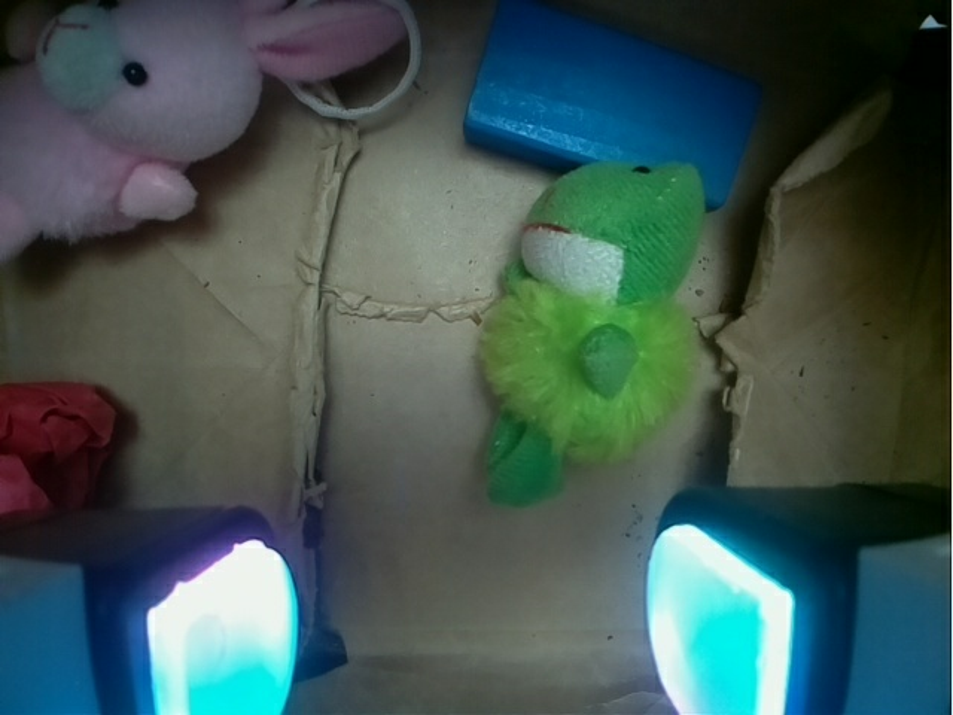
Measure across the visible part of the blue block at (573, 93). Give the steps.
Real size ~ 6.2 cm
Opposite edges: (482, 64), (743, 147)
Size in pixels = sqrt((743 - 482)**2 + (147 - 64)**2) = 274 px
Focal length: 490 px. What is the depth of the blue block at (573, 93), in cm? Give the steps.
Depth = focal length * real size / size in pixels = 490 * 6.2 / 274 = 11.1 cm
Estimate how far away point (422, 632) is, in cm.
12.9
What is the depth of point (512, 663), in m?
0.13
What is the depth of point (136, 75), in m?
0.08
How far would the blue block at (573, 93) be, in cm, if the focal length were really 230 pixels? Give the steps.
Depth = focal length * real size / size in pixels = 230 * 6.2 / 274 = 5.2 cm
